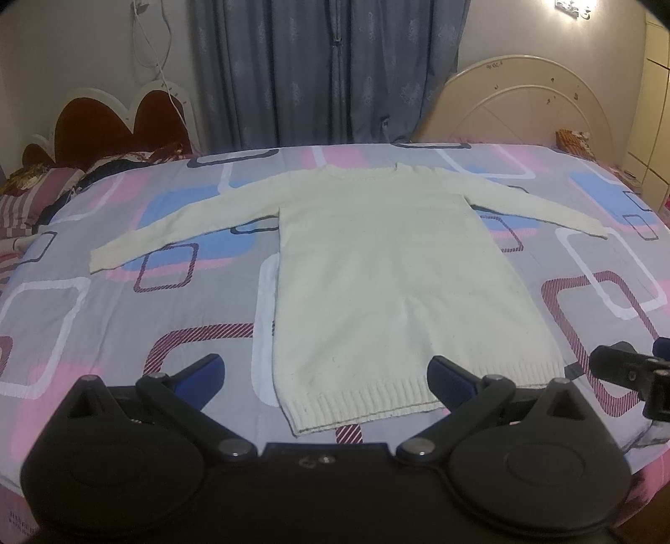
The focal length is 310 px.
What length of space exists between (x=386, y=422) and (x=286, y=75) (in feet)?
4.980

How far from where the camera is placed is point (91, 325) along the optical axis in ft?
1.165

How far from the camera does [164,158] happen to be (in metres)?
1.293

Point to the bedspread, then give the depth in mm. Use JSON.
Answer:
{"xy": [105, 318], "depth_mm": 366}

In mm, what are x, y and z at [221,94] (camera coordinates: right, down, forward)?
(-504, -925, 1279)

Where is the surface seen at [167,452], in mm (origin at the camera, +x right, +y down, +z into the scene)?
(-33, 36, 54)

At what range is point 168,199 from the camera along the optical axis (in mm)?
597

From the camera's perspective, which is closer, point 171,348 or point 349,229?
point 171,348

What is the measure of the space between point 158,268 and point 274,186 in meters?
0.288

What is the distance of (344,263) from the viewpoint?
44.3 cm

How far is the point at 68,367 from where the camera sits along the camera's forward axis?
0.300m

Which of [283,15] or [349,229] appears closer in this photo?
[349,229]

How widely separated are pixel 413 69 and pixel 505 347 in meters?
1.475

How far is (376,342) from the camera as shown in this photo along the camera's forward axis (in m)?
0.350

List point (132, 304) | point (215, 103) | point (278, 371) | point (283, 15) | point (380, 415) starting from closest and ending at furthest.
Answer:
1. point (380, 415)
2. point (278, 371)
3. point (132, 304)
4. point (283, 15)
5. point (215, 103)

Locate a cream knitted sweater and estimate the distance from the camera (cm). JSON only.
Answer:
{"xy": [390, 268], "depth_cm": 43.2}

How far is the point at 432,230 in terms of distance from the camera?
490mm

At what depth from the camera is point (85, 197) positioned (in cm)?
61.3

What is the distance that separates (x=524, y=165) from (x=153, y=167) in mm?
1022
